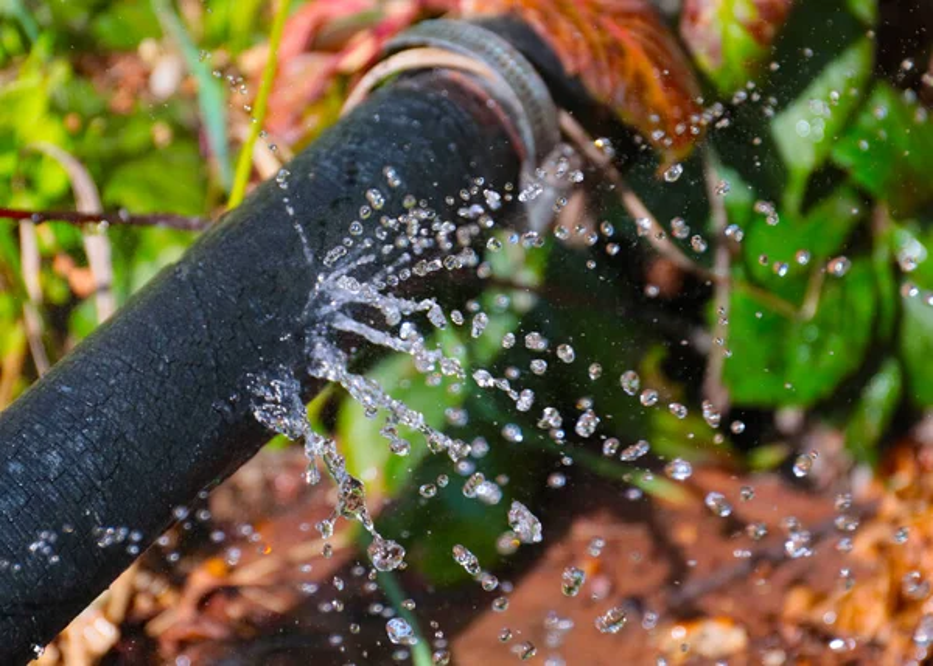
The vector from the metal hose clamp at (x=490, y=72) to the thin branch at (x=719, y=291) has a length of six centimetres.
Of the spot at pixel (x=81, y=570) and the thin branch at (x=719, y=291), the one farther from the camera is the thin branch at (x=719, y=291).
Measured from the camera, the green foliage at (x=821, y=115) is twenty-seven centimetres away.
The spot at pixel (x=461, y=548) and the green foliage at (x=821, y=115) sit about ten centimetres from each other.
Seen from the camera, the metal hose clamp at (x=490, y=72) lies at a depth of twenty-five centimetres.
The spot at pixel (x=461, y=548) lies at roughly twenty-seven centimetres from the camera.
